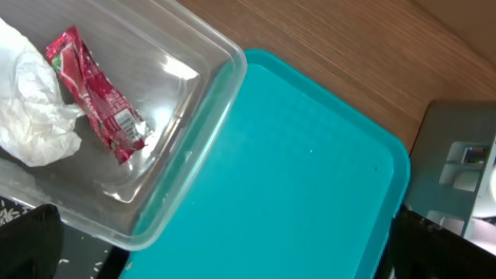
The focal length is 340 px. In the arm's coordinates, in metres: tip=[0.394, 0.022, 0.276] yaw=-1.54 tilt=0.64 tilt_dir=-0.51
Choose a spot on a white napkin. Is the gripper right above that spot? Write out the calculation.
White napkin: pixel (0, 95)
Spot straight below the gripper: (130, 155)
Error right in the picture ≈ -0.110 m
Error up in the picture ≈ 0.053 m
Picture right, in the arm's axes = (cos(yaw), sin(yaw)) = (cos(-1.54), sin(-1.54)) = (0.031, -1.000)
Picture up, in the arm's axes = (-sin(yaw), cos(yaw)) = (1.000, 0.031)
Move = error right × picture right + error up × picture up = -0.110 × (0.031, -1.000) + 0.053 × (1.000, 0.031) = (0.050, 0.112) m
New position = tip + move = (0.394, 0.022) + (0.050, 0.112) = (0.444, 0.134) m
Distance to move = √(0.050² + 0.112²) = 0.123 m
Lined up (within 0.02 m)? 0.123 ≥ 0.02, so no
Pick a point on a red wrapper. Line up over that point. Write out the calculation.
Red wrapper: pixel (117, 124)
Spot straight below the gripper: (130, 155)
Error right in the picture ≈ -0.015 m
Error up in the picture ≈ 0.031 m
Picture right, in the arm's axes = (cos(yaw), sin(yaw)) = (cos(-1.54), sin(-1.54)) = (0.031, -1.000)
Picture up, in the arm's axes = (-sin(yaw), cos(yaw)) = (1.000, 0.031)
Move = error right × picture right + error up × picture up = -0.015 × (0.031, -1.000) + 0.031 × (1.000, 0.031) = (0.031, 0.016) m
New position = tip + move = (0.394, 0.022) + (0.031, 0.016) = (0.425, 0.038) m
Distance to move = √(0.031² + 0.016²) = 0.035 m
Lined up already (within 0.02 m)? 0.035 ≥ 0.02, so no
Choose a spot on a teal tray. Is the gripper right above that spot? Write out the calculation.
Teal tray: pixel (280, 224)
Spot straight below the gripper: (130, 155)
Error right in the picture ≈ 0.175 m
Error up in the picture ≈ -0.084 m
Picture right, in the arm's axes = (cos(yaw), sin(yaw)) = (cos(-1.54), sin(-1.54)) = (0.031, -1.000)
Picture up, in the arm's axes = (-sin(yaw), cos(yaw)) = (1.000, 0.031)
Move = error right × picture right + error up × picture up = 0.175 × (0.031, -1.000) + (-0.084) × (1.000, 0.031) = (-0.079, -0.178) m
New position = tip + move = (0.394, 0.022) + (-0.079, -0.178) = (0.315, -0.156) m
Distance to move = √((-0.079)² + (-0.178)²) = 0.195 m
Lined up (within 0.02 m)? 0.195 ≥ 0.02, so no
